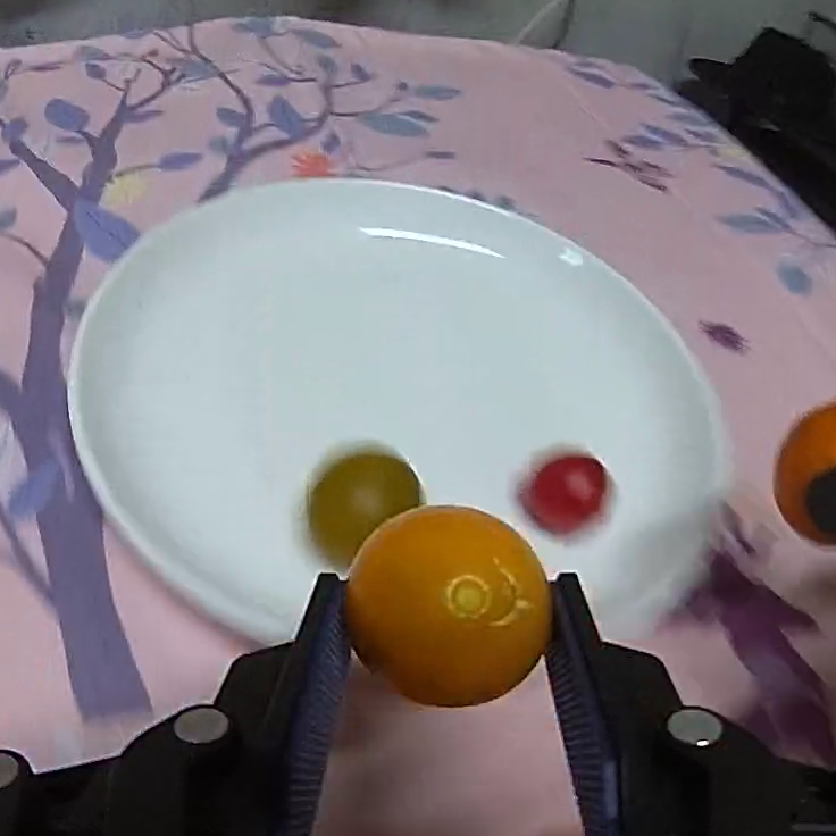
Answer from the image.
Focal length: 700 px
<question>What's the minimum gripper opening that fits around the small red fruit at [565, 493], in metres? Answer in JSON.</question>
<answer>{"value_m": 0.032}</answer>
<question>I'd like the distance from the camera to the small red fruit at [565, 493]. Measure in metres. Answer in JSON.</question>
<answer>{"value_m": 0.241}</answer>
<question>At what distance from the camera does the white plate at [286, 325] appear, in metres? Answer in JSON.</question>
<answer>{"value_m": 0.293}</answer>
